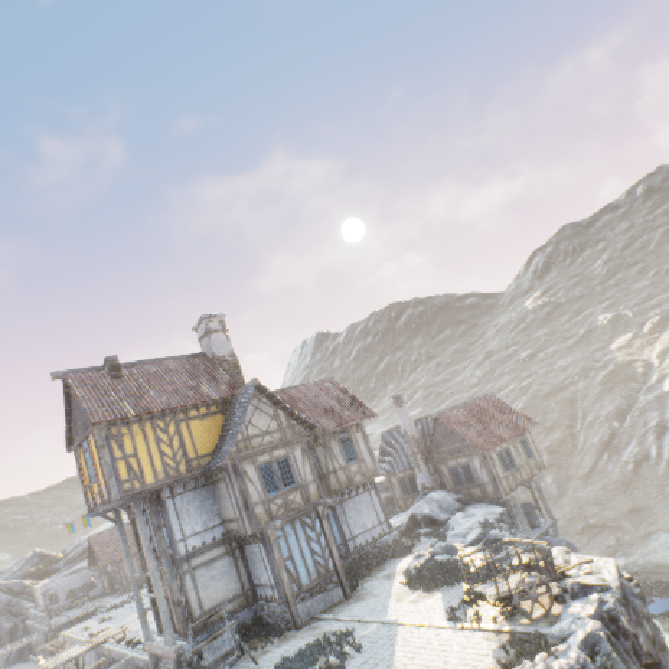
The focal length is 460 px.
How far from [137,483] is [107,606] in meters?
28.2

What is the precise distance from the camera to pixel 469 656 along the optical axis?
37.4 ft

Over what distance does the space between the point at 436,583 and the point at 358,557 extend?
595 centimetres

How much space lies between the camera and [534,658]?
10244 mm

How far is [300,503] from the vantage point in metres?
19.5

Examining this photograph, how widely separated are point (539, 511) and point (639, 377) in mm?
36899

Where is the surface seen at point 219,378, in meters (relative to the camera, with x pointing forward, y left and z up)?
(22.48, 5.75, -2.32)

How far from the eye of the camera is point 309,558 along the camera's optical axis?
62.2 feet

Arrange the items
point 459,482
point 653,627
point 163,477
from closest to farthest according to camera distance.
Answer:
1. point 653,627
2. point 163,477
3. point 459,482

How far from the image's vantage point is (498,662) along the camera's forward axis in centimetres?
1042

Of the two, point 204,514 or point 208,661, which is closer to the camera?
point 208,661

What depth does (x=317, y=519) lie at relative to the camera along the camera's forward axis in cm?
1993

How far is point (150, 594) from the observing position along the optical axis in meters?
17.7

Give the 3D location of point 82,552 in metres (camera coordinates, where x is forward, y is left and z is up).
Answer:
(55.72, 32.43, -28.34)

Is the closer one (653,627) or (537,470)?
(653,627)

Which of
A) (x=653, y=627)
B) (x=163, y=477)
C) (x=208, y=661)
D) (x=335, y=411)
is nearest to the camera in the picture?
(x=653, y=627)

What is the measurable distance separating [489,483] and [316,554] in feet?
44.7

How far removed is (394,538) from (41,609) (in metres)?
38.7

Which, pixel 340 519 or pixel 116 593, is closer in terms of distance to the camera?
pixel 340 519

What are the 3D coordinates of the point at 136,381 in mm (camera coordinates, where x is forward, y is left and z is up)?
(20308, 9030, -2241)

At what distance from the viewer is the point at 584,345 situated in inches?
3058

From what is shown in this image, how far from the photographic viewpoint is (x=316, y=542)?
1940 cm

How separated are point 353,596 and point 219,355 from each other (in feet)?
42.8
